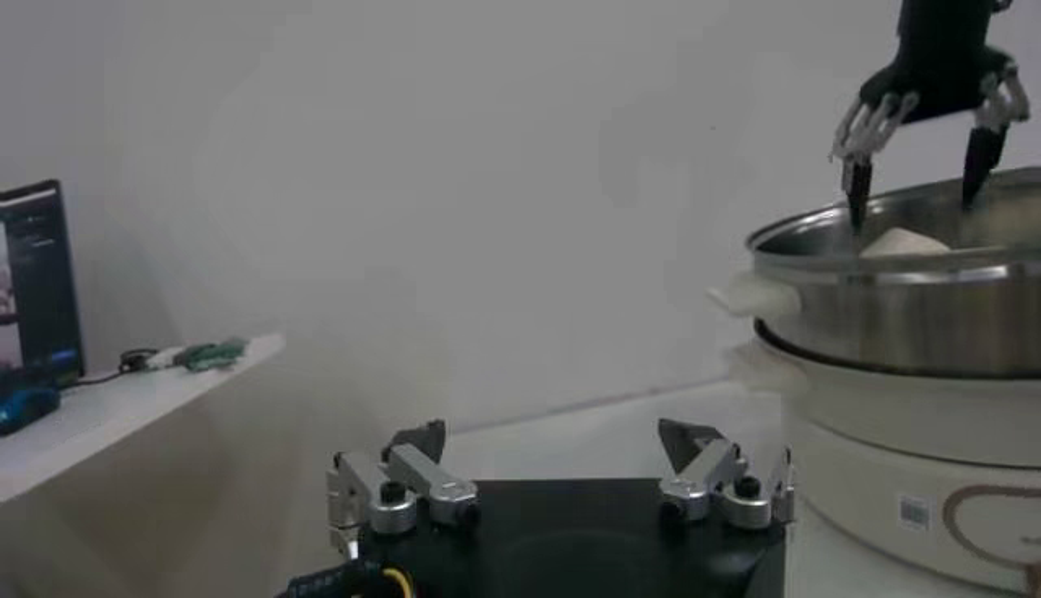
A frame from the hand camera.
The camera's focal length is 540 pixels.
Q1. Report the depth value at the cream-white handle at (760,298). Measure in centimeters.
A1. 38.0 cm.

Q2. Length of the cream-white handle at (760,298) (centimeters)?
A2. I'd say 6.9 cm.

